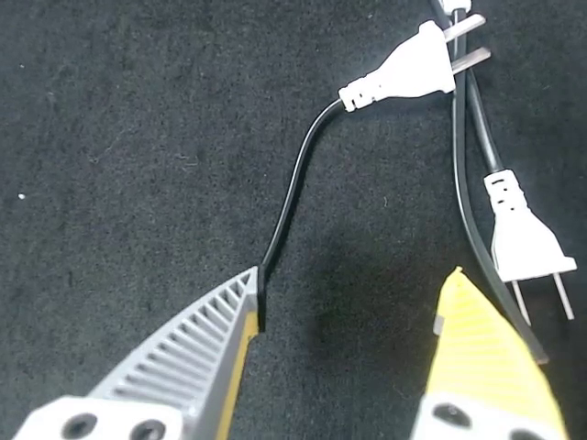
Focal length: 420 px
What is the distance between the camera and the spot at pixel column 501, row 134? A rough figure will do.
16 cm

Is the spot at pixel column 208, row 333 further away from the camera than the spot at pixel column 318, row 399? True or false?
false

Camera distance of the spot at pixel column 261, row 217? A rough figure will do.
16 cm

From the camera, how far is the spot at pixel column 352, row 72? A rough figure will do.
16 cm

